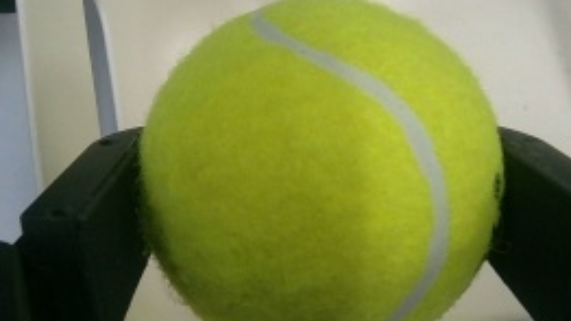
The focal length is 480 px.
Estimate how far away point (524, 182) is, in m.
0.09
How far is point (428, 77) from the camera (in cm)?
7.5
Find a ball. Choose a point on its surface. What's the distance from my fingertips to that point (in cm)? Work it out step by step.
Where the fingertips would meet: at (315, 195), depth: about 11.2 cm
Ball: at (321, 162), depth: about 6.9 cm
Forward = object depth - fingertip depth = 6.9 - 11.2 = -4.3 cm
Right of the fingertips: about -0.2 cm
Down from the fingertips: about -0.7 cm
Distance = sqrt(forward^2 + right^2 + down^2) = sqrt((-4.3)^2 + (-0.2)^2 + (-0.7)^2) = 4.4 cm
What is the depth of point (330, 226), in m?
0.07
